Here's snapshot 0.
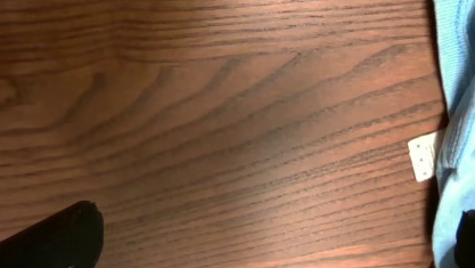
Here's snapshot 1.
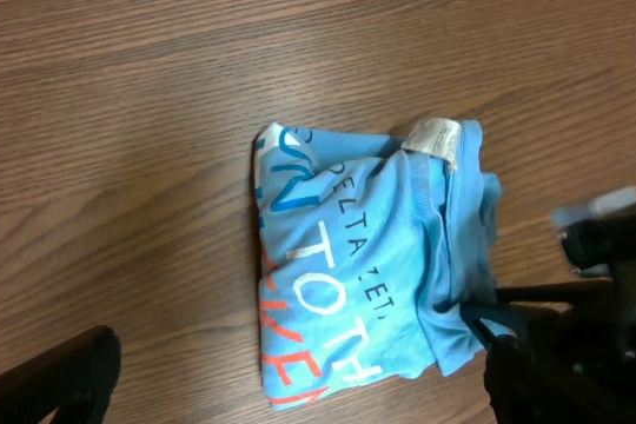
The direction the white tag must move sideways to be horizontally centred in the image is left.
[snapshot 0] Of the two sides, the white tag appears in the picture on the right.
